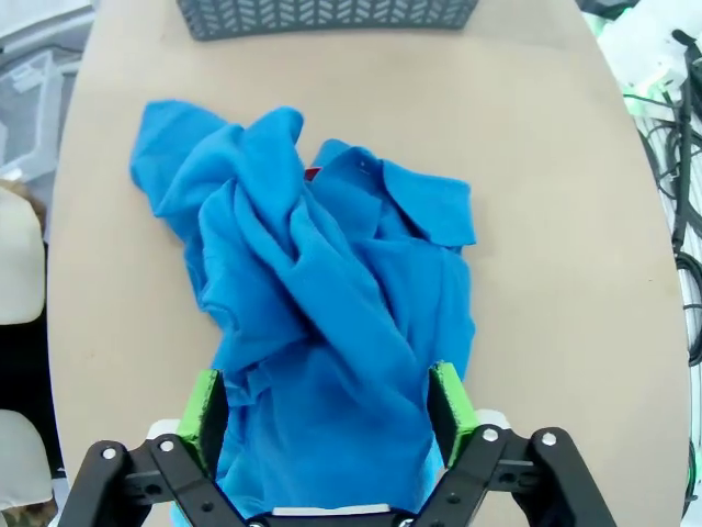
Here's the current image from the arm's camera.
Q: what's the real distance the spot at pixel (x=290, y=277) to the royal blue collared polo near (x=417, y=203)
Don't use digits.
A: twelve centimetres
Q: How far into the scene is the royal blue collared polo near (x=417, y=203), counting from the camera? Don't use digits.
A: twenty-five centimetres
Q: Identify whichever of the spot at pixel (x=172, y=101) and the spot at pixel (x=318, y=237) lies farther from the camera.
A: the spot at pixel (x=172, y=101)
Q: Is the spot at pixel (x=154, y=21) or is the spot at pixel (x=290, y=277) the farther one from the camera?
A: the spot at pixel (x=154, y=21)
Q: Measure the straight-line distance from the spot at pixel (x=603, y=365) to the spot at pixel (x=318, y=237). Don't use digits.
A: twenty-nine centimetres
Q: Estimate the distance from the camera to the spot at pixel (x=236, y=129). Don't use digits.
A: nineteen centimetres
Q: Give an estimate of the distance between the spot at pixel (x=236, y=129) and the spot at pixel (x=154, y=21). Don't use digits.
A: twenty-six centimetres
Q: Now find how far the spot at pixel (x=406, y=326) is from the spot at pixel (x=172, y=101). Don't use digits.
A: twenty-six centimetres
